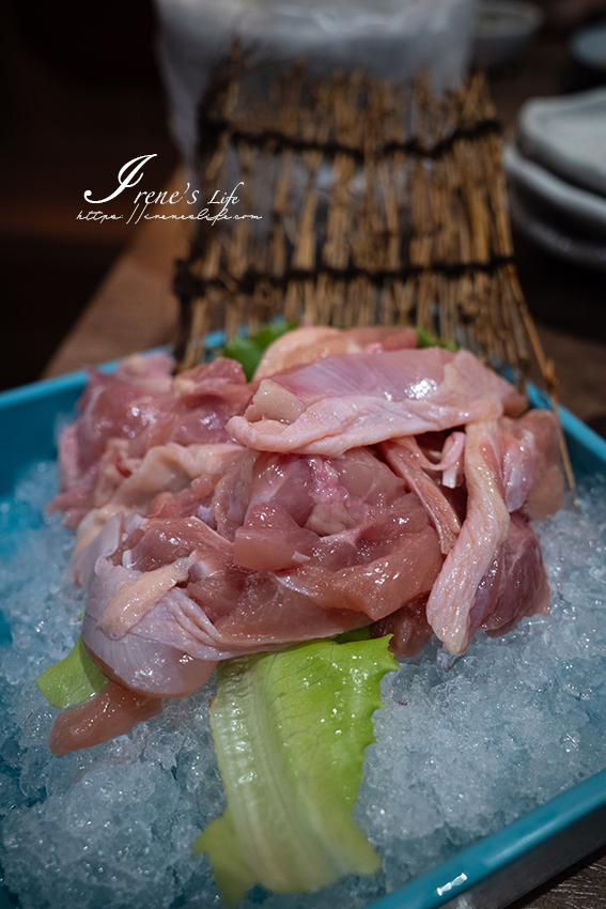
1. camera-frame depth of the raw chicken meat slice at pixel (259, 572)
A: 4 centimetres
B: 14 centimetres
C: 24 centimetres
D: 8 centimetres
C
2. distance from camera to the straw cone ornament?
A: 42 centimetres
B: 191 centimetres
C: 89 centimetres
A
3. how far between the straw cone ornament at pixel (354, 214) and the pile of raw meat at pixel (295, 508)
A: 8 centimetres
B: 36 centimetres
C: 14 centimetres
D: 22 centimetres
D
